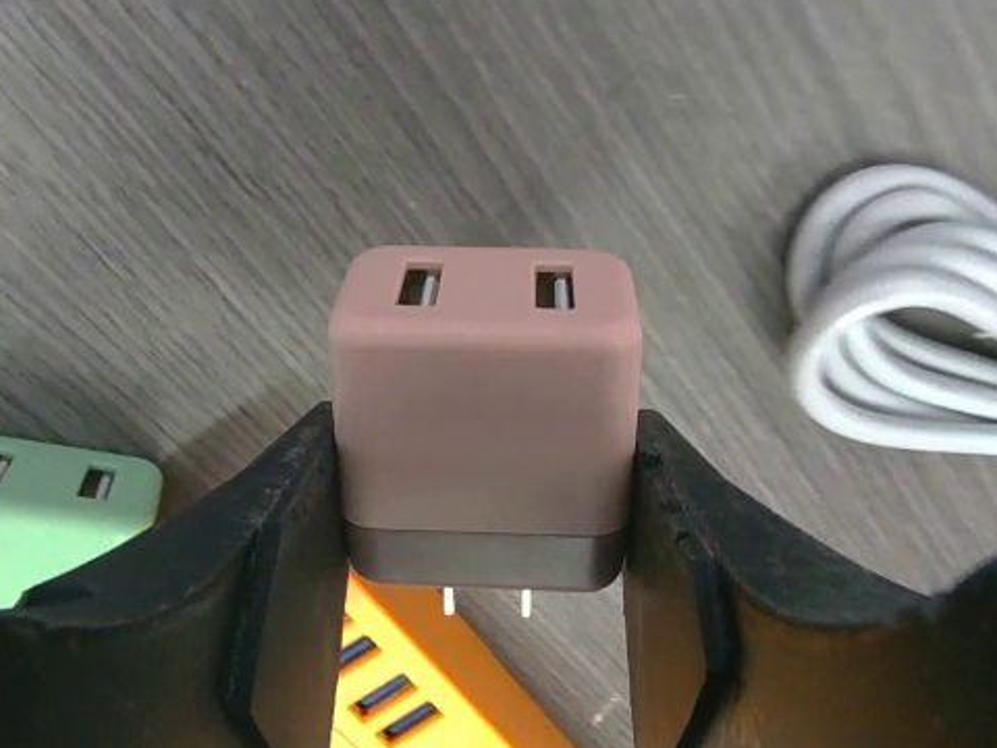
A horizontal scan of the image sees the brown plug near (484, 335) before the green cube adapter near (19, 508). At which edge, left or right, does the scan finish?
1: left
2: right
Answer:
1
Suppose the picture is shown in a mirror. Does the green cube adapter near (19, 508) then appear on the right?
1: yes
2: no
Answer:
1
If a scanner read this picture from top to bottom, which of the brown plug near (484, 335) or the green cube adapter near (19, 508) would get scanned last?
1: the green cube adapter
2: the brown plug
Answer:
1
